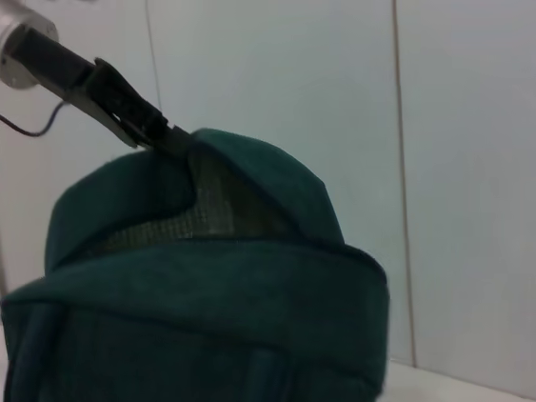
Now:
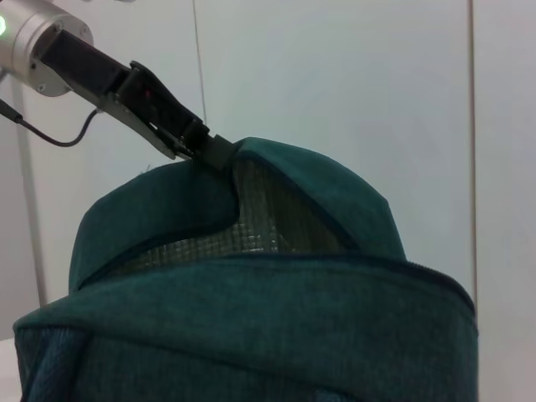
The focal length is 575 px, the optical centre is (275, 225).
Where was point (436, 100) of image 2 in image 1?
[366, 92]
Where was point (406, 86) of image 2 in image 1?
[340, 79]
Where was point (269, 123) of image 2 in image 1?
[220, 114]
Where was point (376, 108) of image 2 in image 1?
[315, 99]
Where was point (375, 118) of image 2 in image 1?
[315, 108]
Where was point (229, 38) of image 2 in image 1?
[180, 36]
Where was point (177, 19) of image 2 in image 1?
[129, 17]
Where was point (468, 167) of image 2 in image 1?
[394, 149]
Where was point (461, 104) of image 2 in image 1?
[386, 95]
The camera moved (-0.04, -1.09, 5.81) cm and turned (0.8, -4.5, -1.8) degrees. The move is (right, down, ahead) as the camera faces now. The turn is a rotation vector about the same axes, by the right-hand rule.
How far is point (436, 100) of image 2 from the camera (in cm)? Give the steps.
Match in image 1: (366, 92)
Lens distortion: small
Corrected for the turn = (366, 92) rotated by (-0.8, 4.5, 1.8) degrees = (417, 102)
Disparity in x = 417 - 436 = -19 px
Pixels from centre = 417 - 275 = 142 px
Depth = (focal length * move right - pixels from centre * move ahead) / disparity = (575 * (-0.04) - 142 * 5.81) / (-19) = (-23 - 825.02) / (-19) = -848.02 / (-19) = 44.6 cm
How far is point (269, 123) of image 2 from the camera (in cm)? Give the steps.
Match in image 1: (220, 114)
Lens distortion: small
Corrected for the turn = (220, 114) rotated by (-0.8, 4.5, 1.8) degrees = (269, 122)
Disparity in y = 122 - 123 = -1 px, too small to triangulate
Depth ~ 60.4 cm
